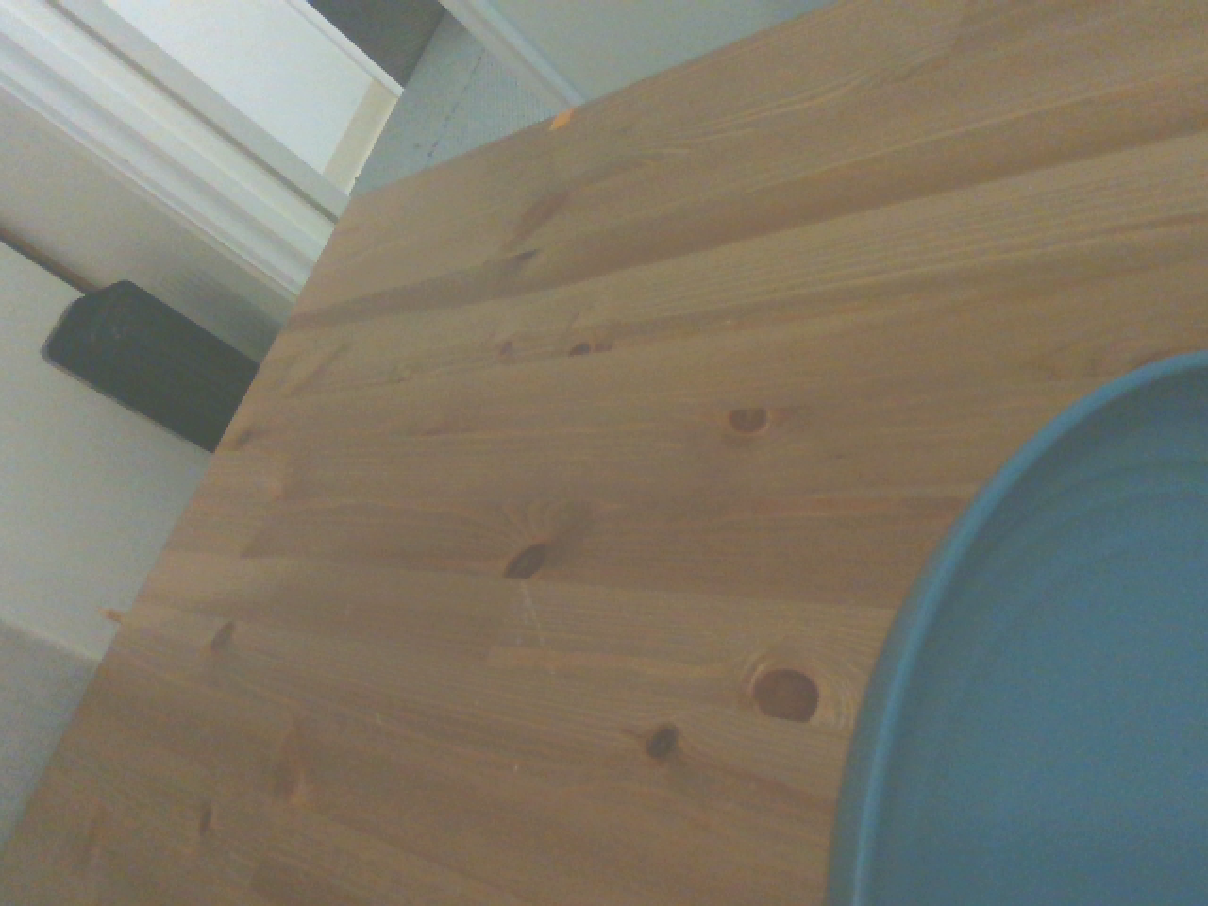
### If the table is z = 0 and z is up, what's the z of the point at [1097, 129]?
0.0 cm

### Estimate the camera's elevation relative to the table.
32.6 cm

